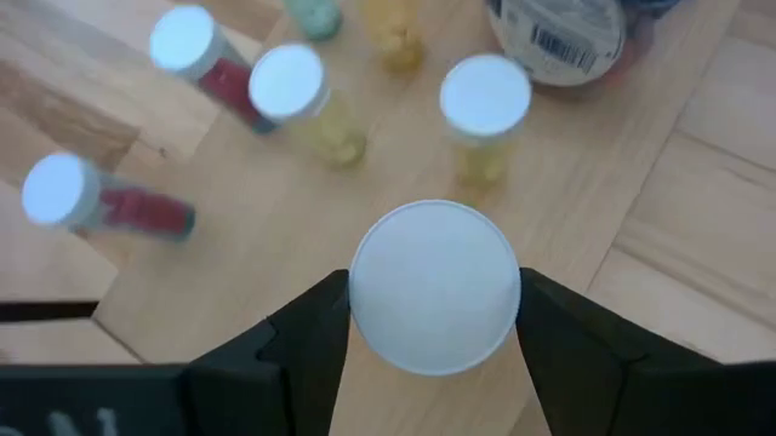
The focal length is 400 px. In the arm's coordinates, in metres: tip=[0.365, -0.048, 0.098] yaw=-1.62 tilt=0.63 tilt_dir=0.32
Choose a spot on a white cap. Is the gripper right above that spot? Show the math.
White cap: at (363, 302)
Spot straight below the gripper: (430, 286)
Offset right in the image: about -0.015 m
Offset up in the image: about -0.004 m
Image right, in the arm's axes = (cos(yaw), sin(yaw)) = (cos(-1.62), sin(-1.62)) = (-0.049, -0.999)
Image up, in the arm's axes = (-sin(yaw), cos(yaw)) = (0.999, -0.049)
Move = offset right * image right + offset up * image up = -0.015 * (-0.049, -0.999) + (-0.004) * (0.999, -0.049) = (-0.003, 0.015) m
Target = tip + move = (0.365, -0.048) + (-0.003, 0.015) = (0.362, -0.033) m
Distance to move = sqrt((-0.003)^2 + 0.015^2) = 0.015 m
Lined up (within 0.02 m)? 0.015 < 0.02, so yes
